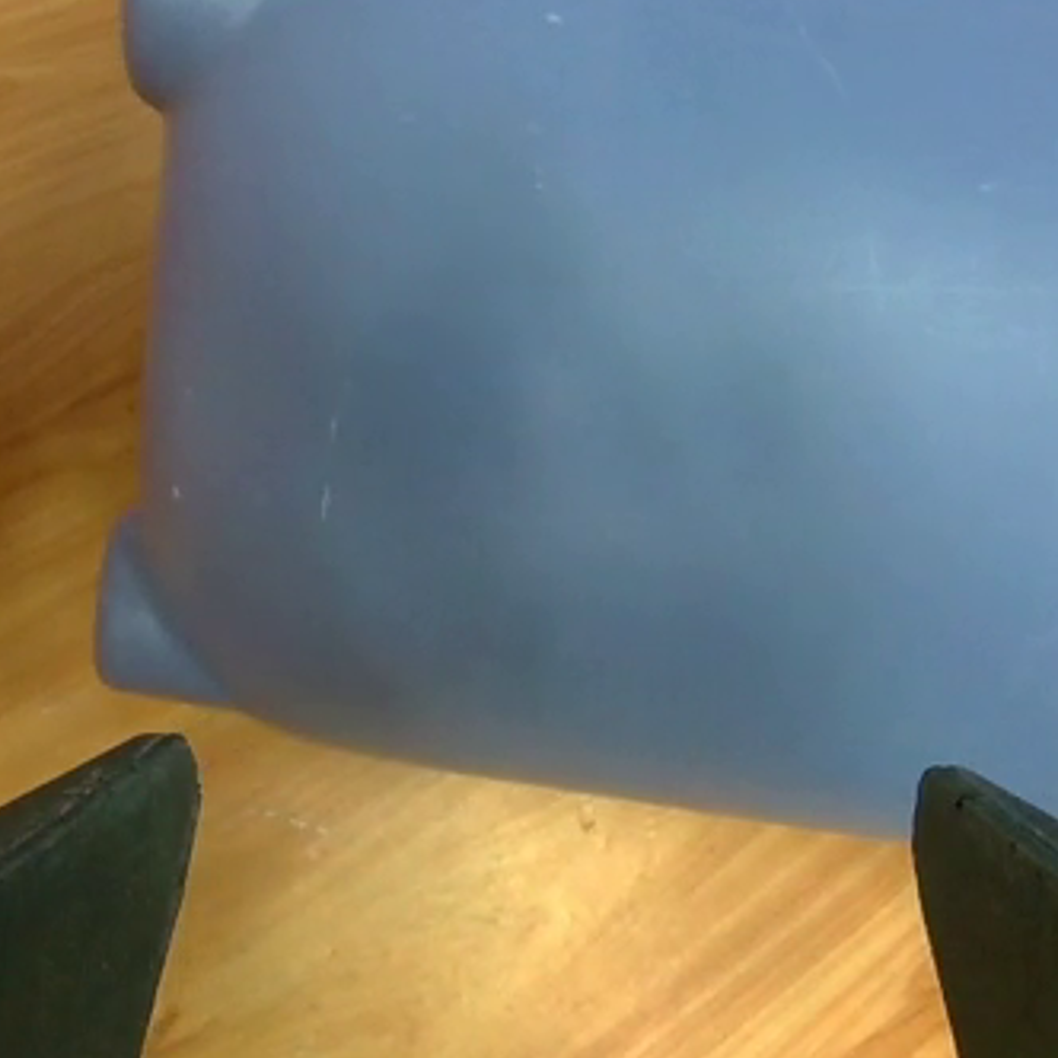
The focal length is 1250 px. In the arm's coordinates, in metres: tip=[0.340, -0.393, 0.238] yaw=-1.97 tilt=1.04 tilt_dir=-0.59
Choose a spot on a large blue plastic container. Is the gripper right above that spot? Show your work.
Large blue plastic container: at (785, 333)
Where the gripper would land: (324, 787)
Gap right in the image ≈ 0.043 m
Gap up in the image ≈ 0.070 m
Image right, in the arm's axes = (cos(yaw), sin(yaw)) = (cos(-1.97), sin(-1.97)) = (-0.389, -0.921)
Image up, in the arm's axes = (-sin(yaw), cos(yaw)) = (0.921, -0.389)
Move = gap right × image right + gap up × image up = 0.043 × (-0.389, -0.921) + 0.070 × (0.921, -0.389) = (0.048, -0.067) m
New position = tip + move = (0.340, -0.393) + (0.048, -0.067) = (0.388, -0.460) m
Distance to move = √(0.048² + (-0.067)²) = 0.082 m
Lined up (within 0.02 m)? 0.082 ≥ 0.02, so no
